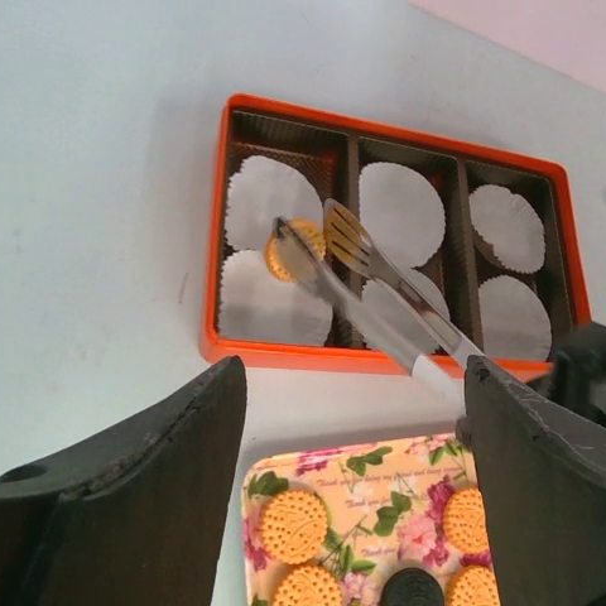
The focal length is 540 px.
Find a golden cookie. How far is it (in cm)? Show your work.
Position in the image: (292, 514)
Edges: (293, 490), (293, 563)
Span in pixels = 563 - 490 = 73 px
True span ≈ 4.7 cm
Depth = focal length × true span / span in pixels = 540 × 4.7 / 73 = 34.8 cm
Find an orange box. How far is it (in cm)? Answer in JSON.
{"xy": [370, 142], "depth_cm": 46.3}
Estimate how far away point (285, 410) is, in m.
0.409
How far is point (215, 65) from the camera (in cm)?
48.2
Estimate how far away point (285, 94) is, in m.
0.499
